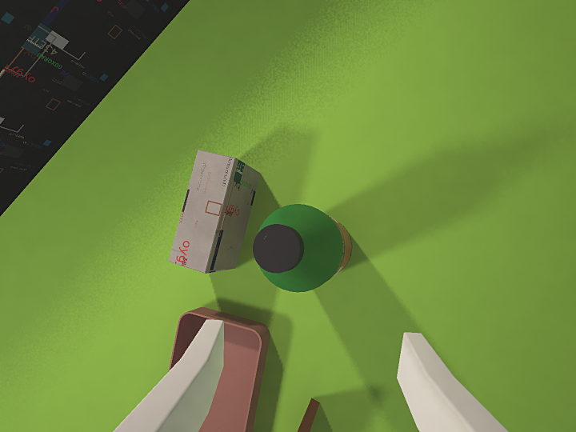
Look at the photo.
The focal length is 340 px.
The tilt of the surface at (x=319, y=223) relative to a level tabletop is 61 degrees.
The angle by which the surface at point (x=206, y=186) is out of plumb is 90 degrees.
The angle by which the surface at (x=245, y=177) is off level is 90 degrees.
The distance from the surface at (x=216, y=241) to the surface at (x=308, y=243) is 14.5 centimeters.
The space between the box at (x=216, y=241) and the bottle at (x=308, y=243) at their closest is 6.1 centimeters.
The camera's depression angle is 75 degrees.
